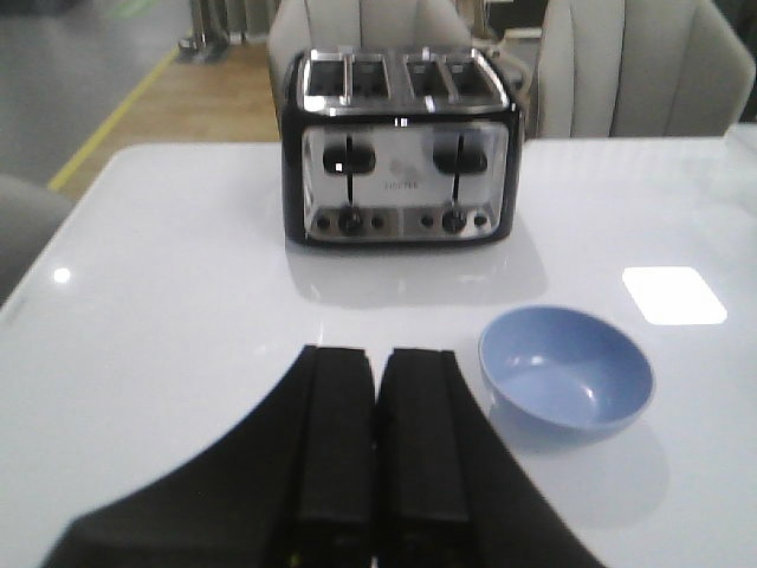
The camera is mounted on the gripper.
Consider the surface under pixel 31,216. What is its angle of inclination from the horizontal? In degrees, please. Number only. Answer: 55
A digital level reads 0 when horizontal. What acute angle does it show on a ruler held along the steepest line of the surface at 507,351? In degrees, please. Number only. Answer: 65
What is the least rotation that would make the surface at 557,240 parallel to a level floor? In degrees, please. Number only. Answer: 0
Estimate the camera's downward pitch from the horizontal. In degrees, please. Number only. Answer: 38
